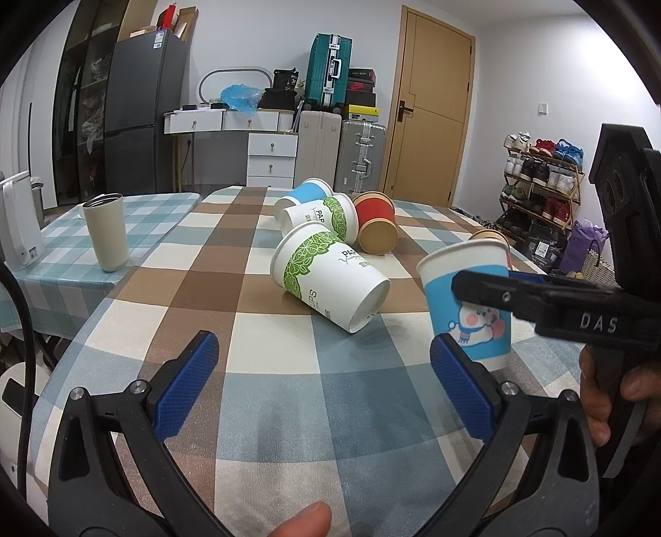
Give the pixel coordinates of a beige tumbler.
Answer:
[105,231]

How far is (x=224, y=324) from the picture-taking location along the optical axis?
220 mm

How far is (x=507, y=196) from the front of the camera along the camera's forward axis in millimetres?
1810

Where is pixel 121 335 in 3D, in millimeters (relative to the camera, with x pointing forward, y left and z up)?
(182, 199, -71)

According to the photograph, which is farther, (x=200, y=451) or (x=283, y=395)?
(x=283, y=395)

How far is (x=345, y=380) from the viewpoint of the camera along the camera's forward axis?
0.598 ft

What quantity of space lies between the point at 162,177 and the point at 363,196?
210.8 cm

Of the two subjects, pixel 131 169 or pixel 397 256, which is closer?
pixel 397 256

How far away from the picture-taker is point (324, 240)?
235mm

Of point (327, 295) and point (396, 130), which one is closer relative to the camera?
point (327, 295)

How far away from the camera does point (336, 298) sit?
0.21 meters

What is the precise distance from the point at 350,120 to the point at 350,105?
0.17 meters

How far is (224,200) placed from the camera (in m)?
0.56

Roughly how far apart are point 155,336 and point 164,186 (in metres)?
2.21

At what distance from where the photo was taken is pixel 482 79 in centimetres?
219.7

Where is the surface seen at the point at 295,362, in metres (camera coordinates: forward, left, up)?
(0.192, 0.024, -0.080)

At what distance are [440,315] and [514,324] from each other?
21.2 cm

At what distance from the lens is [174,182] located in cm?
200.8
